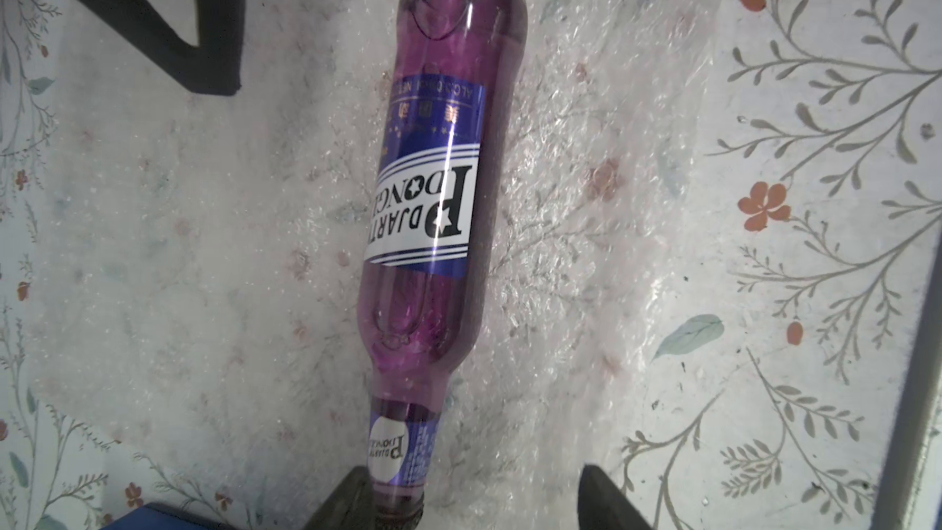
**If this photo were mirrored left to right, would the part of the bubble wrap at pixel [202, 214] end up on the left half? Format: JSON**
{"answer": "no"}

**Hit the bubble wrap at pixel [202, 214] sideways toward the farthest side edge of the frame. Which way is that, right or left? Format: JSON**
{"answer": "right"}

